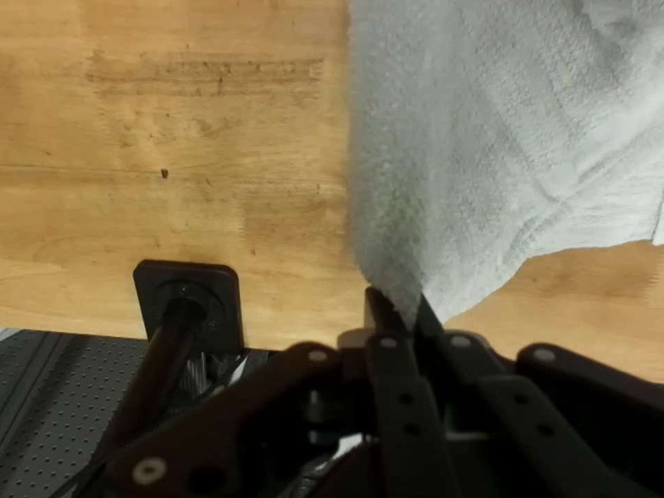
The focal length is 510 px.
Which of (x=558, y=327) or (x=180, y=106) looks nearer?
(x=180, y=106)

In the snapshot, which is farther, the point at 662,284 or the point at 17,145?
the point at 662,284

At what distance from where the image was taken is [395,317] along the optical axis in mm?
148

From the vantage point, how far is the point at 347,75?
27.5cm

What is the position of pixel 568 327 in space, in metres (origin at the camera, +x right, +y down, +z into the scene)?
(0.166, 0.055, 0.366)

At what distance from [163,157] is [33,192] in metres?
0.102

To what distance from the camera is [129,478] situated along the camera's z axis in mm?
81

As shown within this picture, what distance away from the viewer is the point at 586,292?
34.8 centimetres

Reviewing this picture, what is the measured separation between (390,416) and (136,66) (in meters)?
0.262

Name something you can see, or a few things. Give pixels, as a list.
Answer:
- towel [523,137]

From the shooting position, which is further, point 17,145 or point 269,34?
point 17,145

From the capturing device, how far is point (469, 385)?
107 millimetres

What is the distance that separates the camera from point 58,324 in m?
0.405

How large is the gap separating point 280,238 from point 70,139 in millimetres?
147

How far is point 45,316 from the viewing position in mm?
402

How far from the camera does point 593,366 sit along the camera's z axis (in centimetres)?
12.1

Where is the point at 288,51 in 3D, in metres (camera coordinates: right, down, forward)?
(-0.024, -0.106, 0.273)

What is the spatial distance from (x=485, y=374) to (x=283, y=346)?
0.990ft
